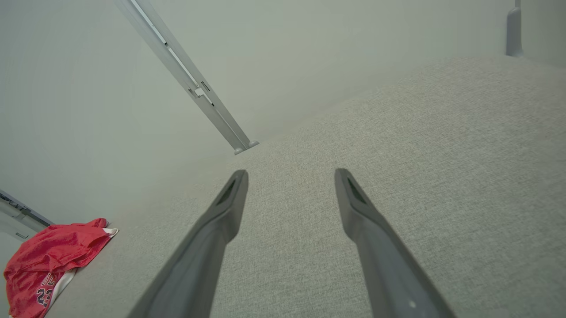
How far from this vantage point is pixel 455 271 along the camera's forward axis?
0.492ft

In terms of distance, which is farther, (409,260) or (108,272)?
(108,272)

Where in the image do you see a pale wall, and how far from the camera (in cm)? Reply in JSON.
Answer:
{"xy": [332, 44], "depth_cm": 66.0}

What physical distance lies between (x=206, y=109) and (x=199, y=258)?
756 millimetres

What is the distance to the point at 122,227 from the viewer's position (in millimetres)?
492

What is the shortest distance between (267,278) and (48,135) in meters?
1.033

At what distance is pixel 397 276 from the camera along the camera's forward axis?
0.197 ft

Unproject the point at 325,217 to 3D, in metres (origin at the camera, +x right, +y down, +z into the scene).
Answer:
(0.046, 0.063, 0.233)

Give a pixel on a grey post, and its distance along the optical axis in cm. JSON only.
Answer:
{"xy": [185, 84], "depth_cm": 70.3}

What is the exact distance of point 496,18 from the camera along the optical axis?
63.9 centimetres

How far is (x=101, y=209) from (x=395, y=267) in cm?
127.3

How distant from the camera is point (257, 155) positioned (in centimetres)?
42.2

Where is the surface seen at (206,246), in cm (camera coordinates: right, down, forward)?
(-2.4, 2.8, 6.9)

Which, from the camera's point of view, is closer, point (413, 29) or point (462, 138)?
point (462, 138)

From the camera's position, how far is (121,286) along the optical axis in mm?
319

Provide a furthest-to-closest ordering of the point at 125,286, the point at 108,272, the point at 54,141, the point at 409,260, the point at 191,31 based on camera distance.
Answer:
the point at 54,141 > the point at 191,31 > the point at 108,272 > the point at 125,286 > the point at 409,260

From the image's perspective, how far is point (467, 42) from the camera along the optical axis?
674 mm

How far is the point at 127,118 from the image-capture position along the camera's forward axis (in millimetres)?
755

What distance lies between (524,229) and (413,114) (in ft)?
0.596

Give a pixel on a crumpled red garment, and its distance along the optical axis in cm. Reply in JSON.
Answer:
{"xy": [48, 256], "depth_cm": 43.1}
